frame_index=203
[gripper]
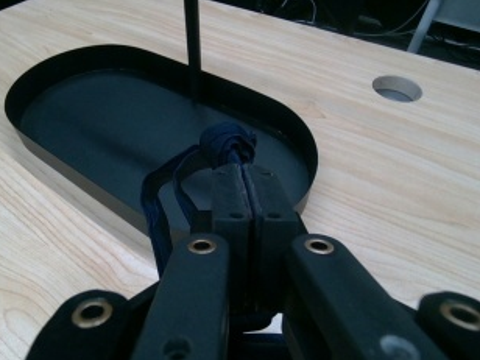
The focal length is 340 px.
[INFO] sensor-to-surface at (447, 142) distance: 314 mm
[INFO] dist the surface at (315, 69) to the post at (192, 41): 164 mm
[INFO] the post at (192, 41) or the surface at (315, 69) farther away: the surface at (315, 69)
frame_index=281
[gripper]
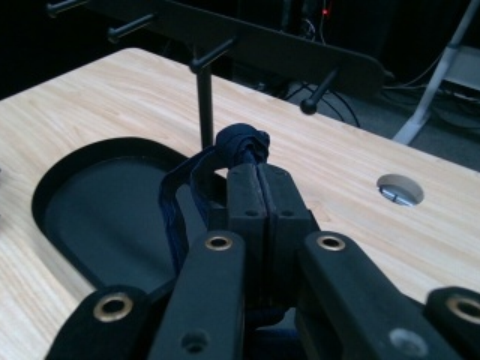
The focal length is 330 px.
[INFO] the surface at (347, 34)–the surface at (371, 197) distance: 1594 mm
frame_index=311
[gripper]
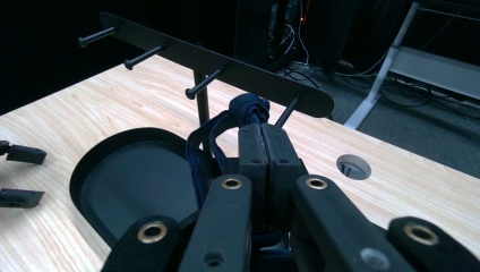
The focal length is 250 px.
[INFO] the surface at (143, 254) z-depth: 51 mm
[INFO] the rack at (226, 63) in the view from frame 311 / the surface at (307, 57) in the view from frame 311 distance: 1841 mm
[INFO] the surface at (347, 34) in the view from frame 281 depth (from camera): 1691 mm
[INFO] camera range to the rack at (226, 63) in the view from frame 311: 194 mm
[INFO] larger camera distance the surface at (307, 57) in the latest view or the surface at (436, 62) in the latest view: the surface at (307, 57) in the latest view
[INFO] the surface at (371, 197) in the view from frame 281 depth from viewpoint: 359 mm
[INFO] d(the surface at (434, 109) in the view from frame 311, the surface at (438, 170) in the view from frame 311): 1512 mm
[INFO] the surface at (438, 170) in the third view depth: 361 mm
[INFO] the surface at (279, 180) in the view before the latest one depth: 101 mm
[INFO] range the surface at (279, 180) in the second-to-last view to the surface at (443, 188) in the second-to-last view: 345 mm
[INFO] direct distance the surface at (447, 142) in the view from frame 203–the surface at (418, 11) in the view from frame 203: 1681 mm
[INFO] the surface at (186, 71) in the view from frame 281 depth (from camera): 567 mm
